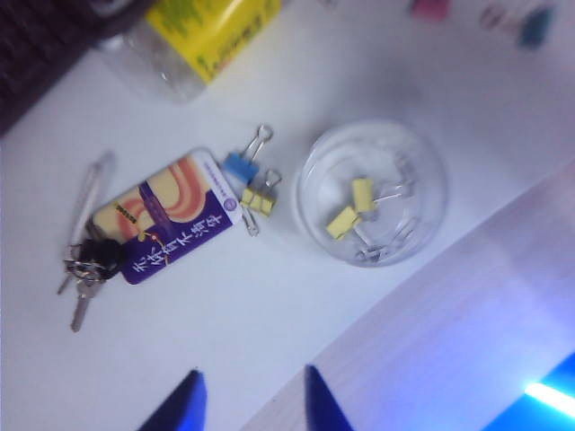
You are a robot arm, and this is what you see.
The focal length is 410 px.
### how far to strafe and how far to raise or lower to aim at the yellow label at (211, 28)
A. left: 52 mm and down: 56 mm
B. right: 52 mm and up: 56 mm
C. left: 52 mm and up: 56 mm
D. right: 52 mm and down: 56 mm
C

### Which way should the end effector shift to line up with the blue clip at (239, 168), left or right?
A. left
B. right
A

### Is the key card at (166, 221) to the gripper's left or to its right?
A. right
B. left
B

### What distance along the pointing axis separates the jaws from the yellow label at (211, 28)?
A. 124 mm
B. 250 mm
C. 176 mm
B

### would 100 mm of forward travel leave the gripper short of the key card at (166, 221)
A. No
B. Yes
B

